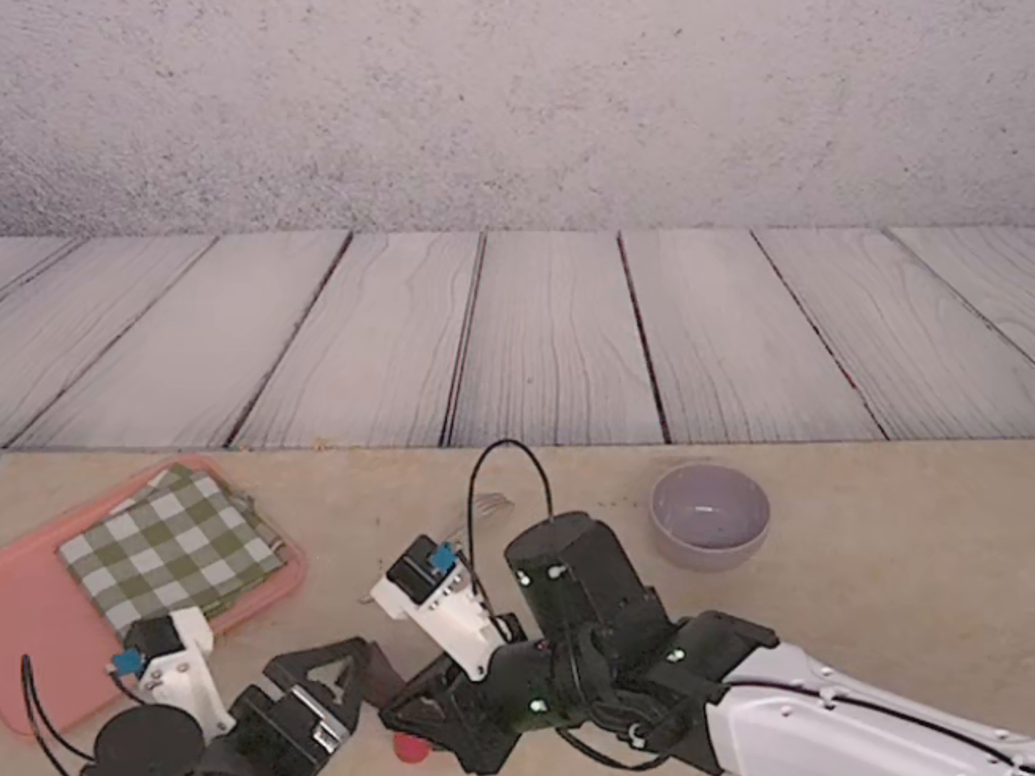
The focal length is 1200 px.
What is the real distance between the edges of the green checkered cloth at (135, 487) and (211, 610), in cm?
16.4
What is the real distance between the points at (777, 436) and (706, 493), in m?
0.203
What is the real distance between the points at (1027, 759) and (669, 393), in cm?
74.9
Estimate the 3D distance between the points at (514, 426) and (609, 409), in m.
0.101
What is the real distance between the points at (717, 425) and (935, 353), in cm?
22.4
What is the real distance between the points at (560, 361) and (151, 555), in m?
0.441
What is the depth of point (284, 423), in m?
1.254
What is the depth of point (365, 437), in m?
1.263
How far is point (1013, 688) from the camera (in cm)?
105.2
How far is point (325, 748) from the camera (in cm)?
71.4
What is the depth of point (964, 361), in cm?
119.6
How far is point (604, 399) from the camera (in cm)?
123.0
